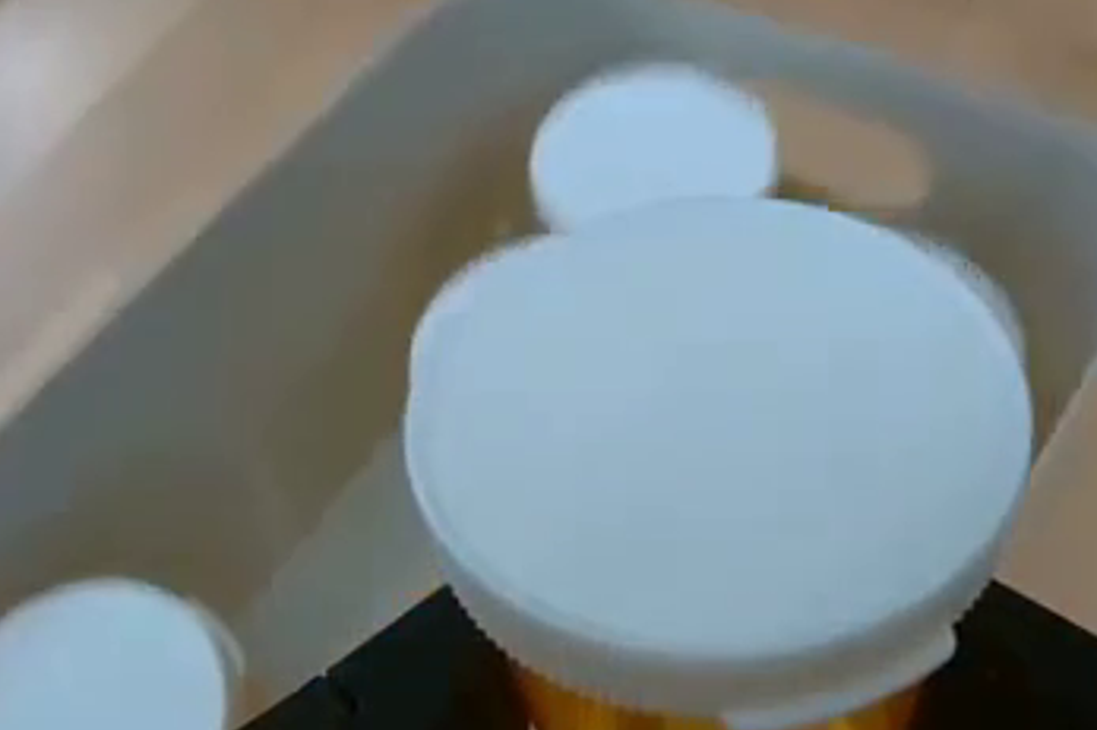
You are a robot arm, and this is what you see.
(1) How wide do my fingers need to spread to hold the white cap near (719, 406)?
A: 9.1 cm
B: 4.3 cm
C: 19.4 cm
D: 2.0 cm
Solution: B
